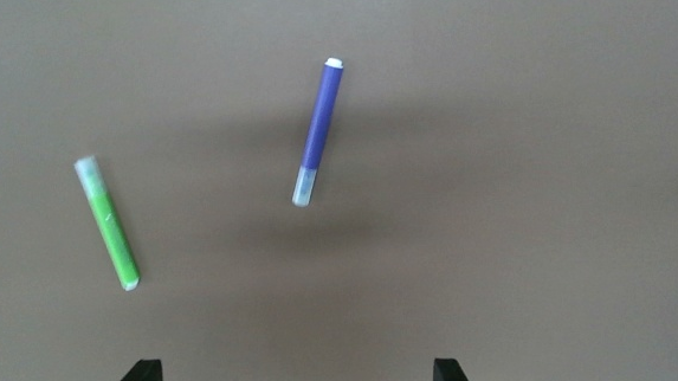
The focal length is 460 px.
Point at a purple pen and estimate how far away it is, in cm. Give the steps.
Pixel: (333, 66)
Opposite edges: (298, 206), (335, 58)
Span in pixels = √((335 - 298)² + (206 - 58)²) = 153 px
True span ≈ 13.6 cm
Distance = focal length × true span / span in pixels = 460 × 13.6 / 153 = 40.9 cm
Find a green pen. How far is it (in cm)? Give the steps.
Pixel: (85, 167)
Opposite edges: (83, 158), (133, 288)
Span in pixels = √((133 - 83)² + (288 - 158)²) = 139 px
True span ≈ 13.5 cm
Distance = focal length × true span / span in pixels = 460 × 13.5 / 139 = 44.7 cm
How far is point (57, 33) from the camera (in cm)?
38.0
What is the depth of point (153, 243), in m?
0.442
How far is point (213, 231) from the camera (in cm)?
43.7
